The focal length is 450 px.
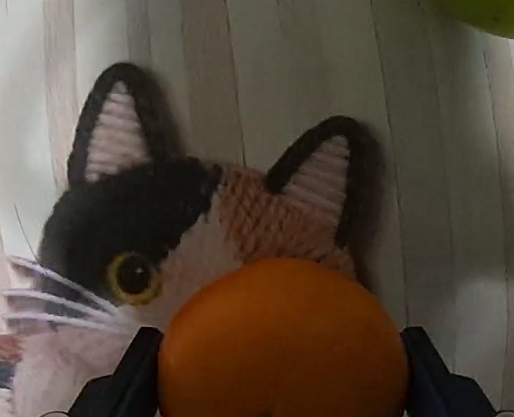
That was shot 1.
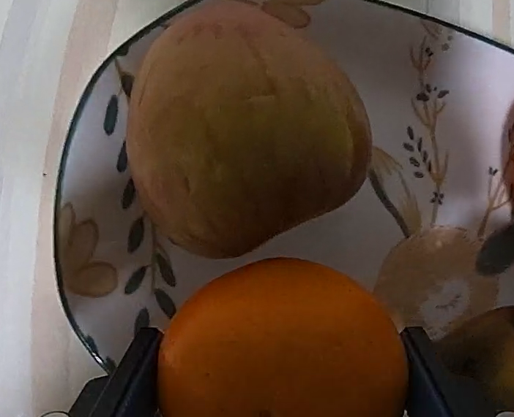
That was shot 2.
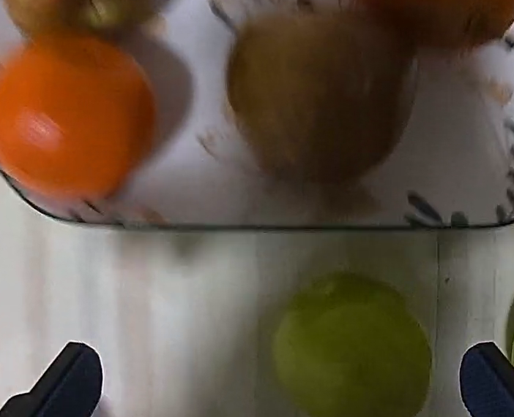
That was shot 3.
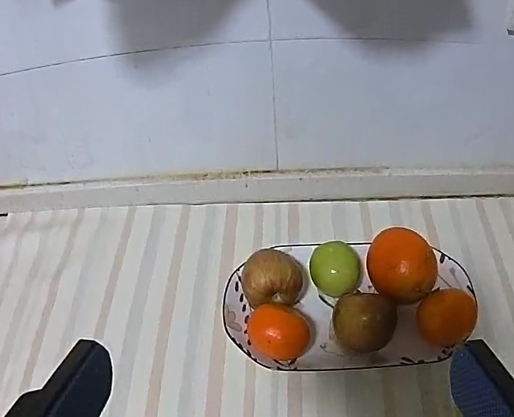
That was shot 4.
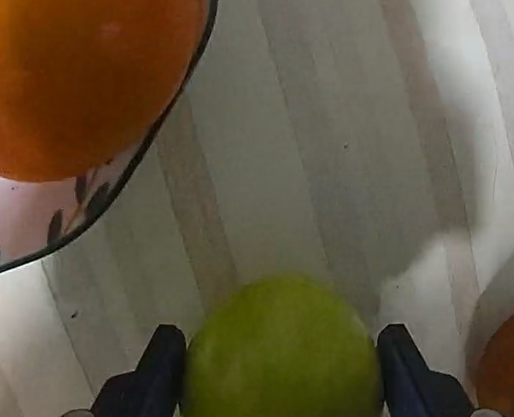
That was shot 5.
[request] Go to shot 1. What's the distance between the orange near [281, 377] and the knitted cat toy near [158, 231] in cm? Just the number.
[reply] 6.0
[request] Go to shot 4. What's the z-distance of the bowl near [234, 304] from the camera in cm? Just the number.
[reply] 47.4
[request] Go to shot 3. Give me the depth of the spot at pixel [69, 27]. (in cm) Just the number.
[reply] 14.0
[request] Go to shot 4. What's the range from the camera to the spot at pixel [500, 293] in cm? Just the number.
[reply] 47.3
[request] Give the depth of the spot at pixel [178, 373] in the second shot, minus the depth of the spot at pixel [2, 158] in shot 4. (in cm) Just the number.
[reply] -48.0
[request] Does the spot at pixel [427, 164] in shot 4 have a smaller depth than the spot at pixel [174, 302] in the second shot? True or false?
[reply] false
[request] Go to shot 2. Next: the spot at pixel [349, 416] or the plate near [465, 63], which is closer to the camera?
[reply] spot at pixel [349, 416]
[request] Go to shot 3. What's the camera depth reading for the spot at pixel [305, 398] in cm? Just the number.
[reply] 13.6
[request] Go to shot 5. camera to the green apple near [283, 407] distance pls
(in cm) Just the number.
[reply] 9.2
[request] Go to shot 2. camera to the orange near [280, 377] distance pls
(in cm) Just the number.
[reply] 8.8
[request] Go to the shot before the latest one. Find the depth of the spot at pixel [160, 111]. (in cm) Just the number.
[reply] 51.8
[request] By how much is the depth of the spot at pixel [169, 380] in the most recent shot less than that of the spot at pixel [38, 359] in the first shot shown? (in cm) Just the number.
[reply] 3.0
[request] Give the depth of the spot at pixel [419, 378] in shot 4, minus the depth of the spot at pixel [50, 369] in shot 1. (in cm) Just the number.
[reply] 28.6
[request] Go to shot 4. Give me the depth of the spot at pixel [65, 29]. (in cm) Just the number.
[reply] 43.3
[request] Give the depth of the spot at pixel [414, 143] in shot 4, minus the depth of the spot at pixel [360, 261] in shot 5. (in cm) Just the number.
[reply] 40.2
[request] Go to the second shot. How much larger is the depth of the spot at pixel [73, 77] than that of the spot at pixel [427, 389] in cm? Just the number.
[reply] 6.2
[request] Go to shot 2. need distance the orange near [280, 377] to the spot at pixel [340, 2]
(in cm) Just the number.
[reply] 11.7
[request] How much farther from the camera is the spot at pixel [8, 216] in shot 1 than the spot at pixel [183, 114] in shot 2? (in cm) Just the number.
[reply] 3.4
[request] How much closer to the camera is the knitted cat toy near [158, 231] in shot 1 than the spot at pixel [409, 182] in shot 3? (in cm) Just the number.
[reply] 4.2
